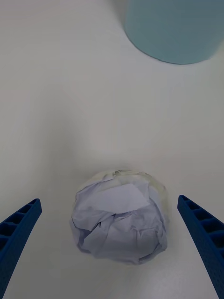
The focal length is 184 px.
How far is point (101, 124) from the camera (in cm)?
21.1
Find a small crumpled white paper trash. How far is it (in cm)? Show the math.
Position in the image: (120, 218)
Edge pixels: (117, 260), (122, 169)
Size in the image = √((122 − 117)² + (260 − 169)²) = 91 px
True size ≈ 5.9 cm
Distance from the camera = focal length × true size ÷ size in the image = 184 × 5.9 ÷ 91 = 11.9 cm
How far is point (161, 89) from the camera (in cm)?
23.7
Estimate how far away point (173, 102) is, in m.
0.229
